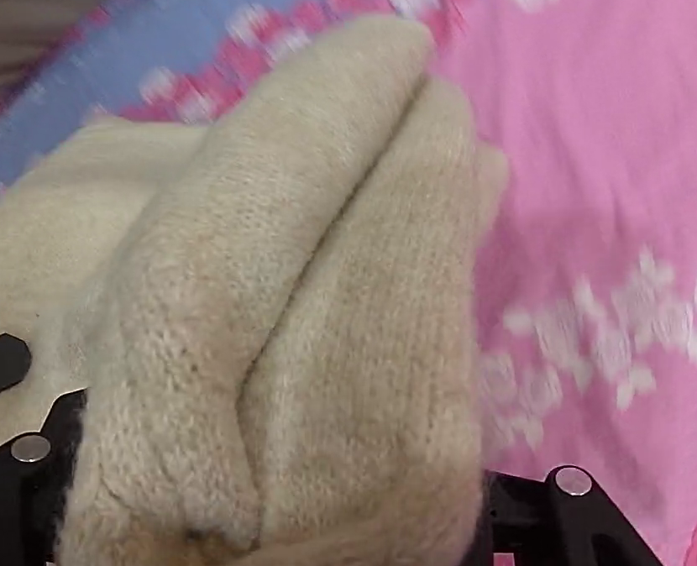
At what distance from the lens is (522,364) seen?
243mm

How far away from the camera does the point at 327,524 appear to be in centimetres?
7.0

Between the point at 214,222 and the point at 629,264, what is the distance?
0.222 meters

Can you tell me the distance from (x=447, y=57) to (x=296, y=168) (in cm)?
25.9

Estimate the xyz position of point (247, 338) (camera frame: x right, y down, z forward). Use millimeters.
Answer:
(-16, 9, 80)

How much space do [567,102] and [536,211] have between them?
68 millimetres

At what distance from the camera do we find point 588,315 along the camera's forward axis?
0.769 feet

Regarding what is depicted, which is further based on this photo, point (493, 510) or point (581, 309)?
point (581, 309)

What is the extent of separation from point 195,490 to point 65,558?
0.023 meters

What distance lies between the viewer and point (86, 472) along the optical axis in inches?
2.65

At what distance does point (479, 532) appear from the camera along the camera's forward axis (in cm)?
6.8

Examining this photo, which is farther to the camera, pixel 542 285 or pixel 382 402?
pixel 542 285

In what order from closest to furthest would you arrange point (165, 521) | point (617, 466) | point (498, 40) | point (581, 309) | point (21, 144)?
1. point (165, 521)
2. point (617, 466)
3. point (581, 309)
4. point (498, 40)
5. point (21, 144)

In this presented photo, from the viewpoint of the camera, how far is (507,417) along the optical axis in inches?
9.45

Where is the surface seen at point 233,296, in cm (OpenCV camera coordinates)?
(-1.8, 0.2, 7.9)

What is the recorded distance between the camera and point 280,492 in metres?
0.075

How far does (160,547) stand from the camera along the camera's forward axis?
2.60 inches

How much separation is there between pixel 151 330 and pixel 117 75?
1.590ft

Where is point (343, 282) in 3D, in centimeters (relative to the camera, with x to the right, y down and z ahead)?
(-0.1, 0.0, 8.6)

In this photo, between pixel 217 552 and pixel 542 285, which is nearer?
pixel 217 552

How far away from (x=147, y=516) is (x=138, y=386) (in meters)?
0.020

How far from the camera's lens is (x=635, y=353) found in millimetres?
221

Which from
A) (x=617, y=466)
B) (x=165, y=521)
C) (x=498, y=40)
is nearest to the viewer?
(x=165, y=521)
